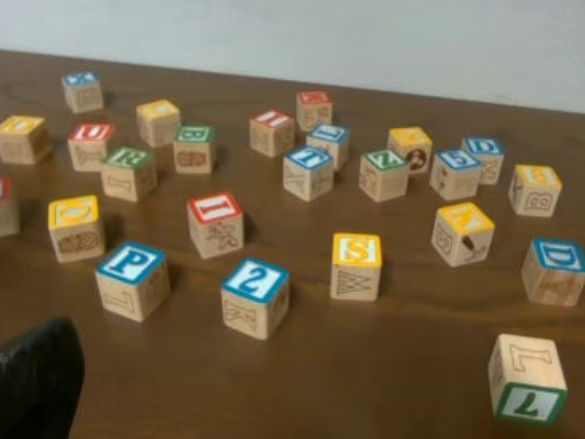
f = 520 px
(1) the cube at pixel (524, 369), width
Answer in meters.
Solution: 0.04 m
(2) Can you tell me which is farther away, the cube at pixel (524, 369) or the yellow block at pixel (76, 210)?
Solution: The yellow block
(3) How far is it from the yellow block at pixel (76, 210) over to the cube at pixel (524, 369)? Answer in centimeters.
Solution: 29 cm
